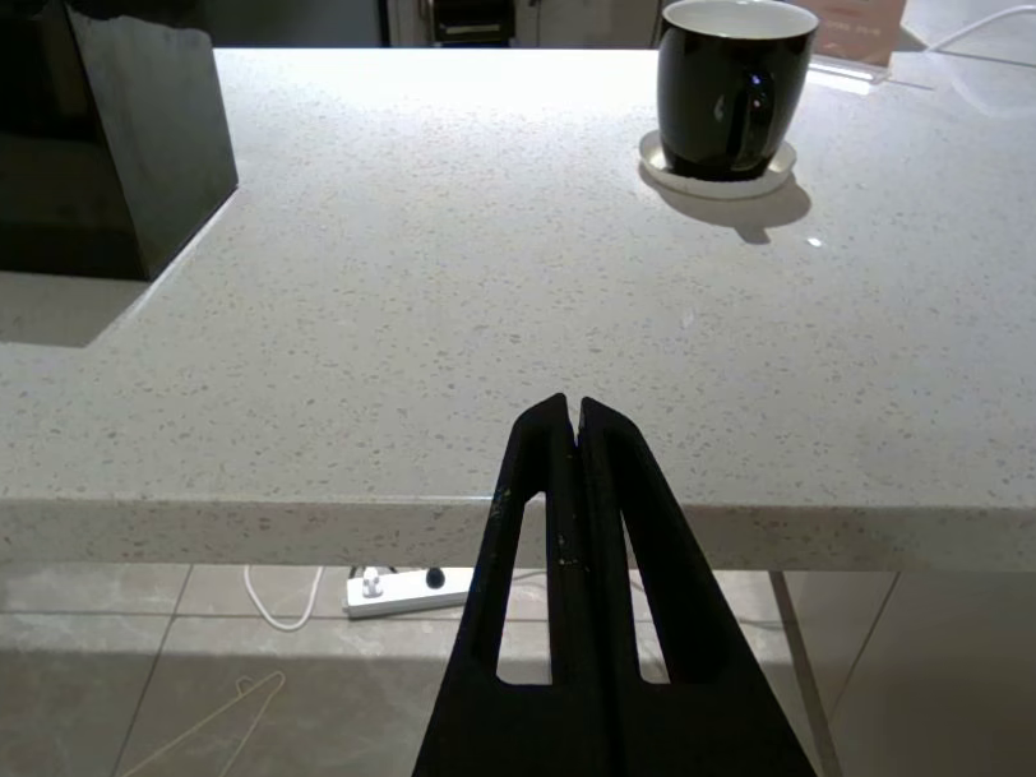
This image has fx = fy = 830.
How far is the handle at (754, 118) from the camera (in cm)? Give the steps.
Physical span ≈ 5.8 cm
Edges: (752, 167), (757, 69)
Apparent span = √((757 - 752)² + (167 - 69)²) = 98 px
Distance from the camera = focal length · physical span / apparent span = 830 · 5.8 / 98 = 49.1 cm
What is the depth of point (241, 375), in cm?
39.4
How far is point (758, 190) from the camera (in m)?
0.532
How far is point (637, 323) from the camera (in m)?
0.426
